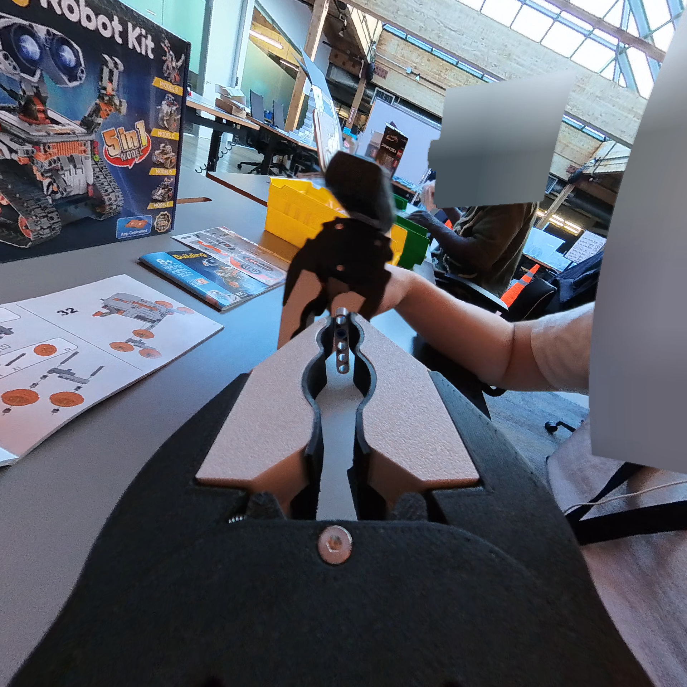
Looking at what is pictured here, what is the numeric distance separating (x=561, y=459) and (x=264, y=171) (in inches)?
188.93

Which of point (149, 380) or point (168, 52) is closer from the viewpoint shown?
point (149, 380)

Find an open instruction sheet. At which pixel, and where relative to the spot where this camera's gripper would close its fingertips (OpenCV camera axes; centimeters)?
(85, 356), offset (-19.4, 2.4, 6.5)

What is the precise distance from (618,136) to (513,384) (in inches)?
265.31

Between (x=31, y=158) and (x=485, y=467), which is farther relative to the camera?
(x=31, y=158)

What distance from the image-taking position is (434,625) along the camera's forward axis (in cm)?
4.1

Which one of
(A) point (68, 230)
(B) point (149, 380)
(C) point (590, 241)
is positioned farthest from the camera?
(C) point (590, 241)

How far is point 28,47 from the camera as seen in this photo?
21.1cm

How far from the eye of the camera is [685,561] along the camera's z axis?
7.09 inches

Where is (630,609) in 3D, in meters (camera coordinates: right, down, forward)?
(0.193, 0.179, 0.194)

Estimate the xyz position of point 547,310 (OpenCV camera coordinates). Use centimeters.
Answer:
(75.8, -12.2, 107.2)

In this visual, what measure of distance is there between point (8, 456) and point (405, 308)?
14.58 inches

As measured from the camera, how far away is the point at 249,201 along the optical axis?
0.740 metres

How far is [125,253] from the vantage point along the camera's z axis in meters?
0.350

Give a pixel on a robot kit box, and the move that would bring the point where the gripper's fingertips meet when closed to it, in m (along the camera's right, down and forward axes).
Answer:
(82, 122), offset (-0.238, -0.187, 0.111)

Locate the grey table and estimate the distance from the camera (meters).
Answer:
[111, 464], 0.173 meters

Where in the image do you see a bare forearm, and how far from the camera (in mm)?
(453, 334), 399 mm

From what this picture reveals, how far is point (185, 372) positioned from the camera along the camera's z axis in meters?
0.248

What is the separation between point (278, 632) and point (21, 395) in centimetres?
23.4

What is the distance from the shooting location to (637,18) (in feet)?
14.044

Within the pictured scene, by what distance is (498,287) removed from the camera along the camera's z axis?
44.83 inches
